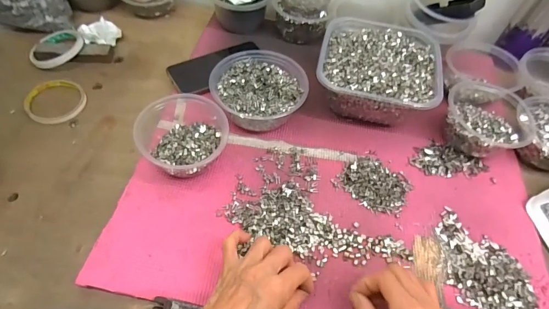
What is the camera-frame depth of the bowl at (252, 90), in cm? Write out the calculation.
Edges: (209, 89), (308, 89)
True size across the view ≈ 14.8 cm
Apparent size = 308 - 209 = 99 px
Focal length ≈ 340 px
Depth = focal length × true size / apparent size = 340 × 14.8 / 99 = 50.8 cm
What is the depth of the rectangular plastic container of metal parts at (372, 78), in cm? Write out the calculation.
Edges: (316, 71), (442, 71)
True size across the view ≈ 19.5 cm
Apparent size = 442 - 316 = 126 px
Depth = focal length × true size / apparent size = 340 × 19.5 / 126 = 52.6 cm
